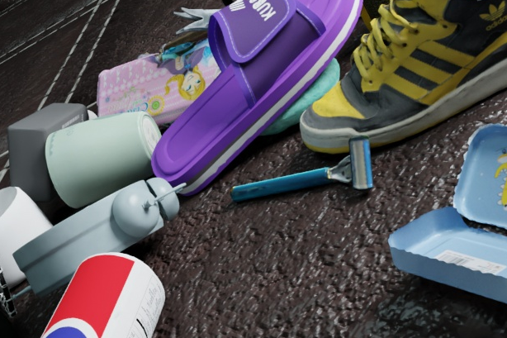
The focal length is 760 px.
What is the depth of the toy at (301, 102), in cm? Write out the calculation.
Edge pixels: (338, 61), (266, 136)
Real size parallel to the image plane ≈ 9.9 cm
Size in pixels = sqrt((338 - 266)^2 + (136 - 61)^2) = 104 px
Depth = focal length * real size / size in pixels = 760 * 9.9 / 104 = 72.3 cm
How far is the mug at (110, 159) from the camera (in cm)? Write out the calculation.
Edge pixels: (49, 177), (160, 131)
Real size parallel to the image plane ≈ 12.7 cm
Size in pixels = sqrt((160 - 49)^2 + (177 - 131)^2) = 120 px
Depth = focal length * real size / size in pixels = 760 * 12.7 / 120 = 80.4 cm
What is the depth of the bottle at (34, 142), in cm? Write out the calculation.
Edge pixels: (78, 103), (37, 202)
Real size parallel to the image plane ≈ 12.5 cm
Size in pixels = sqrt((78 - 37)^2 + (202 - 103)^2) = 107 px
Depth = focal length * real size / size in pixels = 760 * 12.5 / 107 = 88.8 cm
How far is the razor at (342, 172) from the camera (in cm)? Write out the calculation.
Edge pixels: (232, 188), (372, 175)
Real size parallel to the image plane ≈ 11.3 cm
Size in pixels = sqrt((372 - 232)^2 + (188 - 175)^2) = 141 px
Depth = focal length * real size / size in pixels = 760 * 11.3 / 141 = 60.9 cm
